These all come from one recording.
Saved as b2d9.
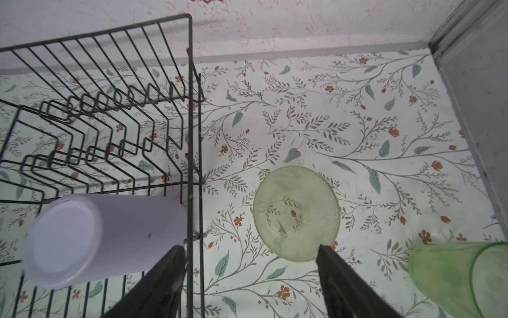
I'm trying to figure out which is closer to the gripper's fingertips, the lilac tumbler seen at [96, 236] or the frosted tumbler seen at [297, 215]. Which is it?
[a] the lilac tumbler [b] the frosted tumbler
[b] the frosted tumbler

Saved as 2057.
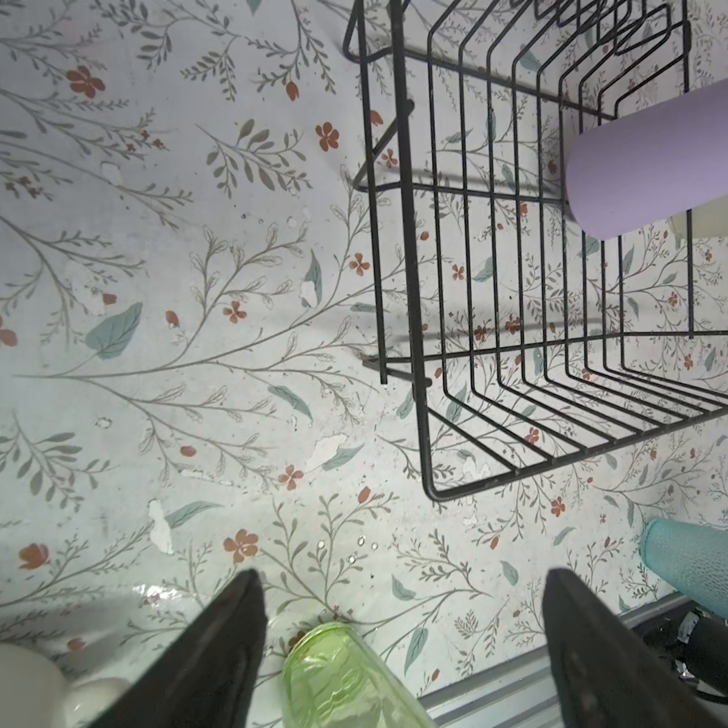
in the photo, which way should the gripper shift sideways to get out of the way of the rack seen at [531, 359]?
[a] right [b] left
[b] left

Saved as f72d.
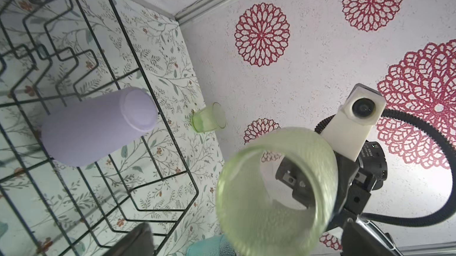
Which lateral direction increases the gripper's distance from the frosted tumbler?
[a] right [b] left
[a] right

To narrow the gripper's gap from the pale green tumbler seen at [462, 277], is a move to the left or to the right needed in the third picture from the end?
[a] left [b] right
[b] right

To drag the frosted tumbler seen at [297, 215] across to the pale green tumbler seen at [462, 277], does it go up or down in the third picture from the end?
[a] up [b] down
[b] down

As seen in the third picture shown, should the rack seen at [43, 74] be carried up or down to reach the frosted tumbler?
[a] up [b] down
[b] down

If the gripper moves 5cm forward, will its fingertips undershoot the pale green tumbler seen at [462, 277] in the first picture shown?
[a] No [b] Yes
[a] No

